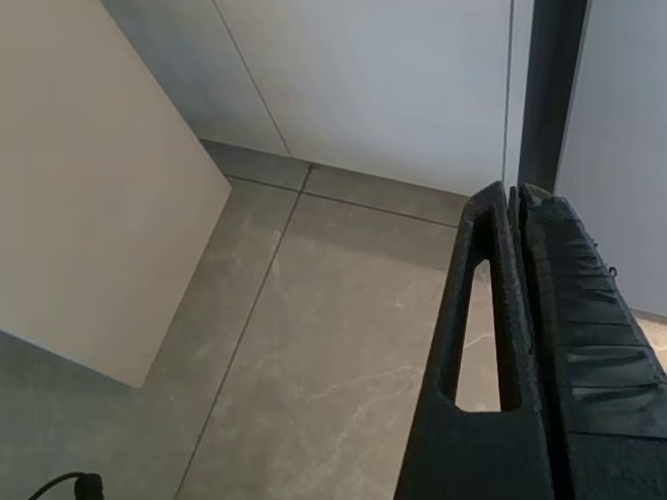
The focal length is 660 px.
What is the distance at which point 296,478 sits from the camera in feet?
2.845

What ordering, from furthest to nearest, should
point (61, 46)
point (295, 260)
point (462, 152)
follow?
1. point (295, 260)
2. point (462, 152)
3. point (61, 46)

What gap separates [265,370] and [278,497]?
0.163 metres

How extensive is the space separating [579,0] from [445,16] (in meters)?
0.191

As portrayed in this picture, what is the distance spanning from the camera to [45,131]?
643mm

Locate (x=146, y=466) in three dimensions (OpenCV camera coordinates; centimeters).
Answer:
(-23.6, 28.2, 91.8)

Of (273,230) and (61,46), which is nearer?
(61,46)

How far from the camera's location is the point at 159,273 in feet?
2.847

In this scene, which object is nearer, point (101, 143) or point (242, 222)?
point (101, 143)

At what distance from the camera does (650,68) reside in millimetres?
427

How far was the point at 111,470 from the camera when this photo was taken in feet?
3.041

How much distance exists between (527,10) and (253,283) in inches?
22.57

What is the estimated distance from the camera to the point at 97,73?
0.677 meters

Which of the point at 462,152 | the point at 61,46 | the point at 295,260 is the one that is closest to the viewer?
the point at 61,46

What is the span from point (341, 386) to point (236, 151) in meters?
0.402

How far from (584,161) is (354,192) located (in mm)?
466

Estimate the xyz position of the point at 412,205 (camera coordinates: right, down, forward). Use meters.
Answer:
(0.117, -0.065, 0.960)

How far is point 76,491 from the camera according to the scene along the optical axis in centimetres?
85.7

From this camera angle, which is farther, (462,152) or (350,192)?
(350,192)

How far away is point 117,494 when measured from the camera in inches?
36.00

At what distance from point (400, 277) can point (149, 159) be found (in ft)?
1.171

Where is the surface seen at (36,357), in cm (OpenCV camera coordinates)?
(-40.5, 14.9, 100.8)

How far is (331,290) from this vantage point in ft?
3.088
